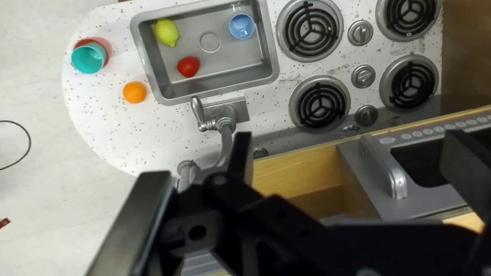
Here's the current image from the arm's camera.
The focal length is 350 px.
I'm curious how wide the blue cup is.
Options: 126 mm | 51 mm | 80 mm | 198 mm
51 mm
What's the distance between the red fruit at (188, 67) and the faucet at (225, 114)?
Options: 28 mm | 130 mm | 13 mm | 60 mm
130 mm
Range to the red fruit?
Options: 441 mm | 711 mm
711 mm
